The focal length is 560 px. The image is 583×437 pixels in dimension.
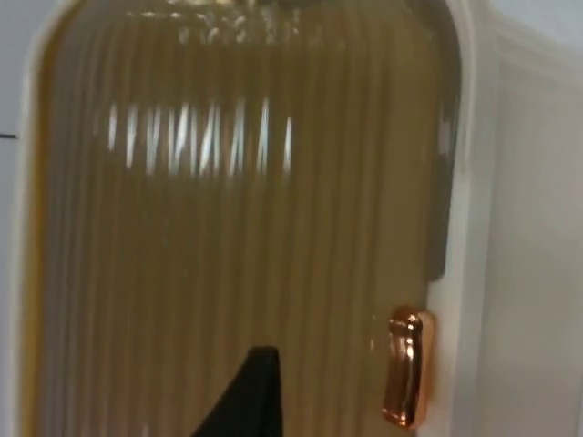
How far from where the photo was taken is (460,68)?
9.95 inches

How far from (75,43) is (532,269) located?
0.856ft

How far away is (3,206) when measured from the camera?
17.28 inches

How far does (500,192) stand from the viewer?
284 millimetres

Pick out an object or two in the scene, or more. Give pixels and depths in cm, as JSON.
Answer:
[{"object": "small shiny copper-coloured handle", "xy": [405, 381], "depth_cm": 22.3}]

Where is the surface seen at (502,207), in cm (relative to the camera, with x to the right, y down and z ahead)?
(10.6, -1.1, 28.7)

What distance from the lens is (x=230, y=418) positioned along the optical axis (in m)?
0.11

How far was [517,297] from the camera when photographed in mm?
296

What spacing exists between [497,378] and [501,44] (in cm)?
18.9

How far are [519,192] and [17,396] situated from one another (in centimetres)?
26.3

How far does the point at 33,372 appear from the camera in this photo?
0.866 ft

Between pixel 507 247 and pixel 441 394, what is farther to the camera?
pixel 507 247

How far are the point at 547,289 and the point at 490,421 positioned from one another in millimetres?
75

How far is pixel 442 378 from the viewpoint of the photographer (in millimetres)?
229

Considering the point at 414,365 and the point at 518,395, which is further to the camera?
the point at 518,395

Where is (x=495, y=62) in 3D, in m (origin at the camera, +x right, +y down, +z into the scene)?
(0.099, -0.082, 0.278)

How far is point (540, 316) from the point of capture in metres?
0.29

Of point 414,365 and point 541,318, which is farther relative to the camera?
point 541,318
